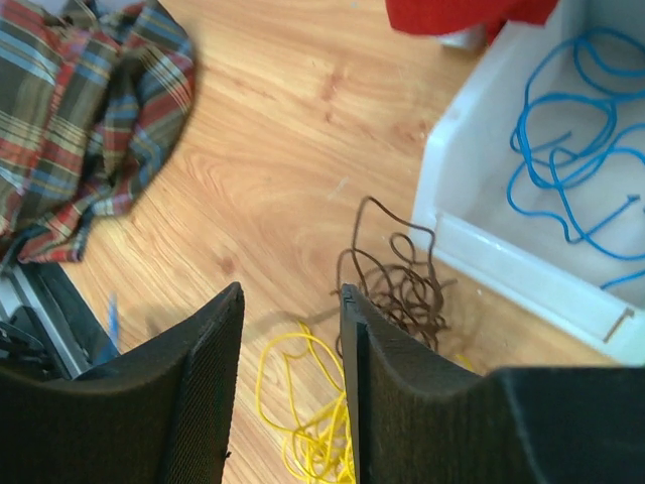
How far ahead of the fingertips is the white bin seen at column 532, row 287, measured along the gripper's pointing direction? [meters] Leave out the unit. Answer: 0.033
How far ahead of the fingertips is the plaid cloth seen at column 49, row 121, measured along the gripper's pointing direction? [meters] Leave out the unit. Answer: 0.241
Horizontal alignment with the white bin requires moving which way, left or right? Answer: right
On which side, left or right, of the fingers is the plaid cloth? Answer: left
